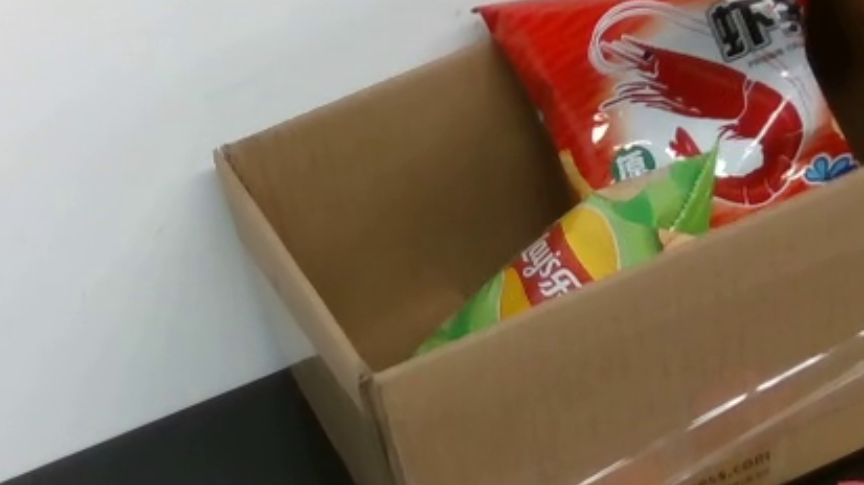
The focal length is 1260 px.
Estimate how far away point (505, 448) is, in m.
0.48
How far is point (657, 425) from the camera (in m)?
0.51
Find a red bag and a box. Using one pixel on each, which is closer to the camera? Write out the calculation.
Red bag: at (699, 82), depth ≈ 59.6 cm
Box: at (655, 417), depth ≈ 50.2 cm
Compare the depths: 50.2 < 59.6
Answer: box
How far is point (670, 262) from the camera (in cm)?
46.3
